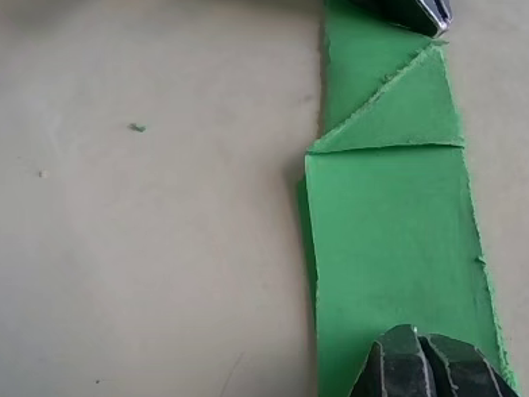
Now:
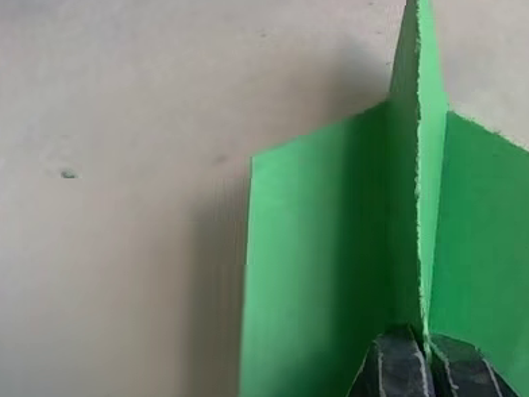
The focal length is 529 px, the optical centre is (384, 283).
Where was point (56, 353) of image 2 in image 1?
[169, 314]
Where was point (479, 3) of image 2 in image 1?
out of view
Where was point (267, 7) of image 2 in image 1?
out of view
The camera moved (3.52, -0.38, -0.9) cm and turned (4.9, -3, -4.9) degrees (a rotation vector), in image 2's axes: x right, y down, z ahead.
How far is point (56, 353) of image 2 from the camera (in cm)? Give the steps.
Same point in image 1: (169, 314)
Lens distortion: small
Without the rotation = (169, 314) rotated by (-4.9, 3, 4.9) degrees = (195, 341)
Disparity in x = 195 - 56 = 139 px
Pixels from centre = 195 - 384 = -189 px
Depth = (focal length * move right - pixels from centre * move ahead) / disparity = (529 * 3.52 - (-189) * (-0.9)) / 139 = (1862.08 - 170.1) / 139 = 1691.98 / 139 = 12.2 cm
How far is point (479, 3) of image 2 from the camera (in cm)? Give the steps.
Same point in image 1: out of view, so can't triangulate
Estimated depth ~ 17.4 cm
